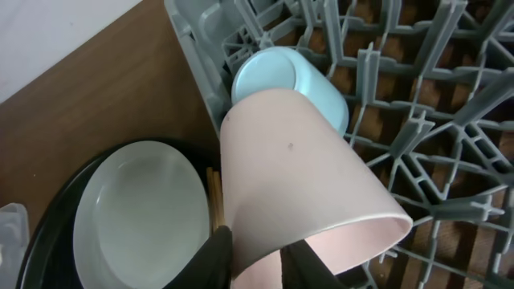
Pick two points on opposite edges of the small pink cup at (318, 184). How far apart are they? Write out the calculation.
Actual span ≈ 6.3 cm
Edge pixels: (223, 194), (376, 178)
Apparent span = sqrt((376 - 223)^2 + (194 - 178)^2) = 154 px
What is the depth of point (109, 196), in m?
0.328
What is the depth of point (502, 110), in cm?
19.7
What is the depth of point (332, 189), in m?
0.087
